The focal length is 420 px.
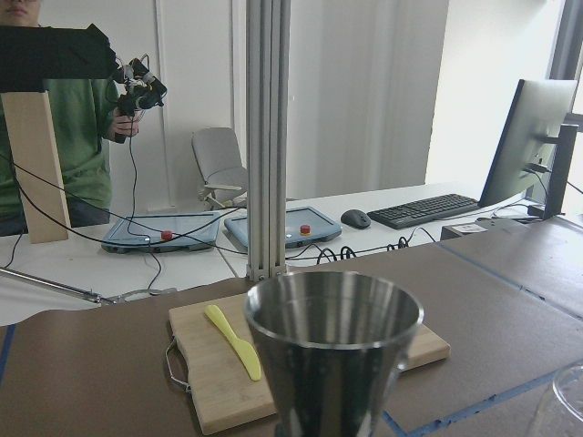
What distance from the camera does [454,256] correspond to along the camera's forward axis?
0.863m

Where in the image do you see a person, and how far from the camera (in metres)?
(84, 146), 1.447 metres

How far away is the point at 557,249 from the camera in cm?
89.8

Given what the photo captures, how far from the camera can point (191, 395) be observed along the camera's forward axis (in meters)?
0.478

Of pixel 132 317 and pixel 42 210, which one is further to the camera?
pixel 42 210

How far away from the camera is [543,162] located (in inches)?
48.90

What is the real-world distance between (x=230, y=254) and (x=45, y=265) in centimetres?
44.9

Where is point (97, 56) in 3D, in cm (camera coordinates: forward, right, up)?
(107.9, -49.7, 41.9)

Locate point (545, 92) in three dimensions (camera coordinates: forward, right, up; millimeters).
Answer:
(1083, 650, 330)

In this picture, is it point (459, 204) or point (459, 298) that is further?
point (459, 204)

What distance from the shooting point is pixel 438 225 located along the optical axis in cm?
132.1

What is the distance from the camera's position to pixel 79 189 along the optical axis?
143.7 cm

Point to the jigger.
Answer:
(332, 354)

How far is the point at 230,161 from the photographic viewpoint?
251.0cm

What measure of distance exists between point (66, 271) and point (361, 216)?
82.6 cm

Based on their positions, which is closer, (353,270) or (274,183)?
(274,183)

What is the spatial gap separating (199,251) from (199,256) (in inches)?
1.01

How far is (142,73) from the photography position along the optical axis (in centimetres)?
119.3

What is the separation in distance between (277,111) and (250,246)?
0.229 metres
